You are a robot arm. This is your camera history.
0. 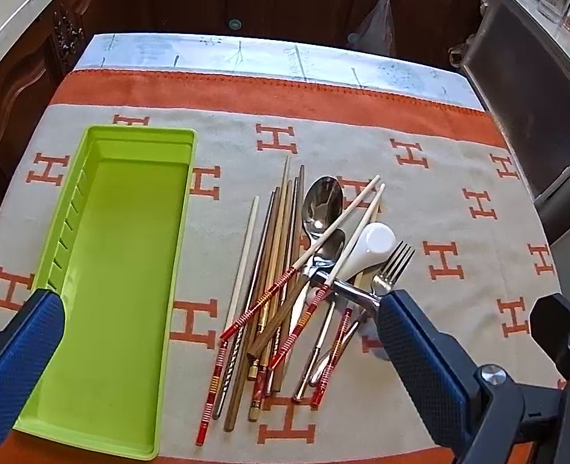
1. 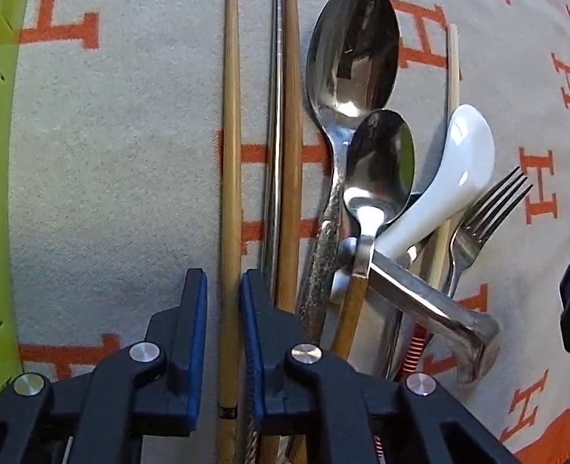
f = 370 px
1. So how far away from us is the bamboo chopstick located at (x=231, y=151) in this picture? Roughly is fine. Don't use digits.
Thirteen centimetres
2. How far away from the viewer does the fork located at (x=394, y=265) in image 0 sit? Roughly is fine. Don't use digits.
Thirty-six centimetres
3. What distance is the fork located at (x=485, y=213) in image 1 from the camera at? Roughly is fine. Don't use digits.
Seventeen centimetres
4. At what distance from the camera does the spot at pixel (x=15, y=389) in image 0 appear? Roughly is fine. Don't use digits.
Seven centimetres
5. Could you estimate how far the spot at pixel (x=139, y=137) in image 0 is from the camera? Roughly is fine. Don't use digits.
Thirty-five centimetres
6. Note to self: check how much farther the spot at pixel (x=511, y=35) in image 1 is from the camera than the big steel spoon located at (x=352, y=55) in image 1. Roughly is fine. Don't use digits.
Seven centimetres
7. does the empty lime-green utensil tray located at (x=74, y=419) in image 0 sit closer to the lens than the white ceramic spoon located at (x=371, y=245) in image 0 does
Yes
